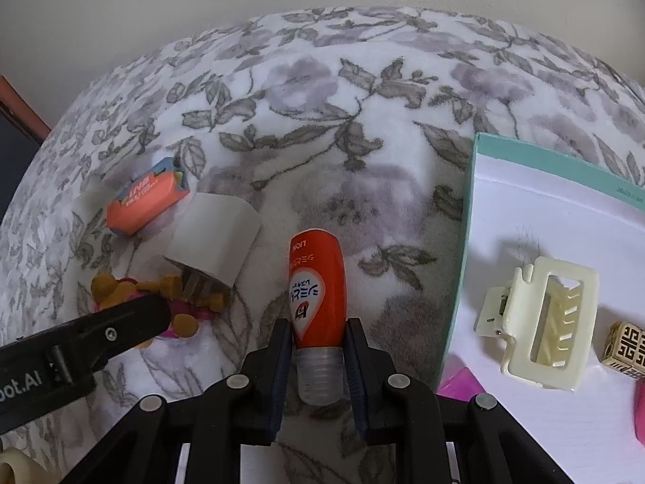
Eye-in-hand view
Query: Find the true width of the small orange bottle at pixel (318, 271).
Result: 2.2 cm wide.
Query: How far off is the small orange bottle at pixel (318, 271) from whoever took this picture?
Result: Around 12.0 cm.
